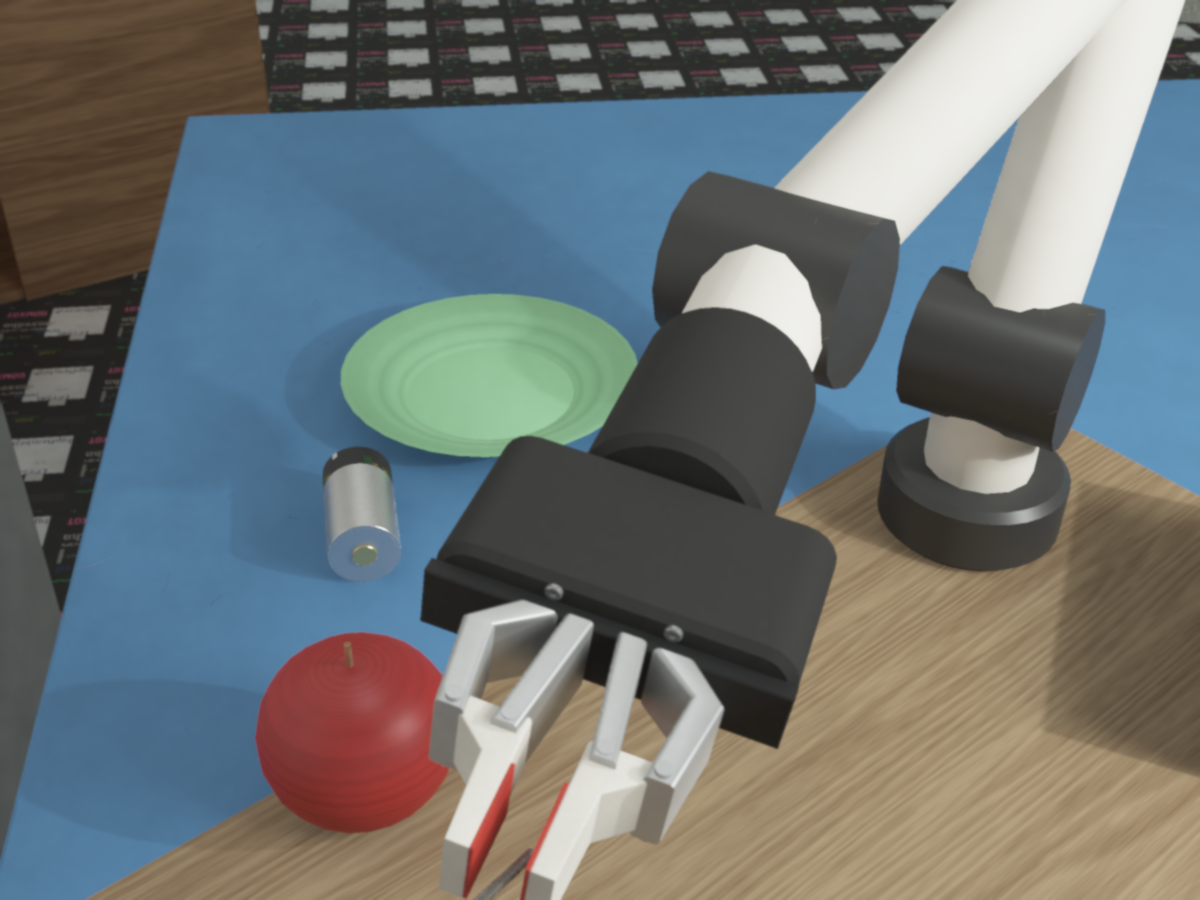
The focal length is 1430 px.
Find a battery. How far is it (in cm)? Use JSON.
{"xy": [360, 515], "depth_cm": 64.0}
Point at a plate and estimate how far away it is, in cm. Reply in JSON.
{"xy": [486, 373], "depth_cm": 78.8}
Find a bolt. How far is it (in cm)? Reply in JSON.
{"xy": [505, 876], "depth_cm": 33.2}
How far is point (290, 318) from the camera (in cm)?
84.0
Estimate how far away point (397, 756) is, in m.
0.504
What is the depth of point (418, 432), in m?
0.729
